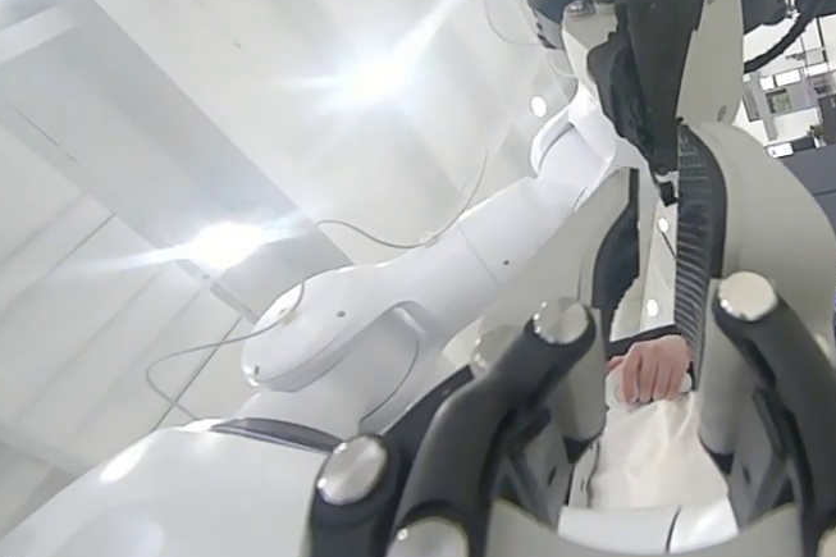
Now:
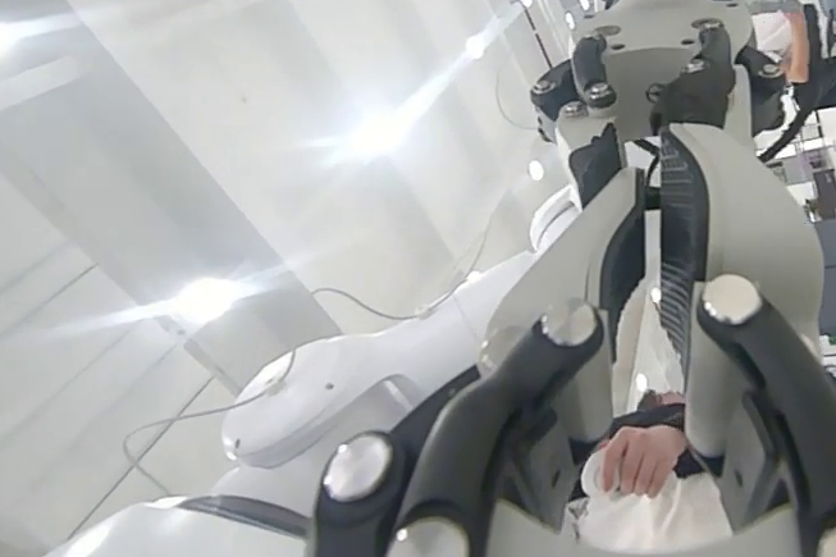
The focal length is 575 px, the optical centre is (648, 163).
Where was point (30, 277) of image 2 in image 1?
[51, 228]
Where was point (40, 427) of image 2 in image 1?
[83, 367]
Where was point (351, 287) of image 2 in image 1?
[365, 228]
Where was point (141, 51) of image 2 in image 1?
out of view
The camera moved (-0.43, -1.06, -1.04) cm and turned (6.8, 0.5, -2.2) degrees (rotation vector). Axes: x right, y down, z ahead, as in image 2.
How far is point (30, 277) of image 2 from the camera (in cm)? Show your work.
Same point in image 1: (51, 228)
Lens distortion: small
Corrected for the turn = (51, 228) rotated by (-6.8, -0.5, 2.2) degrees = (26, 275)
Parallax in x = 26 - 30 = -4 px, too small to triangulate
Estimated depth ≈ 368.9 cm
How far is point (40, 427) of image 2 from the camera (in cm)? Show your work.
Same point in image 1: (83, 367)
Lens distortion: small
Corrected for the turn = (83, 367) rotated by (-6.8, -0.5, 2.2) degrees = (35, 426)
Parallax in x = 35 - 40 = -5 px, too small to triangulate
Estimated depth ≈ 365.8 cm
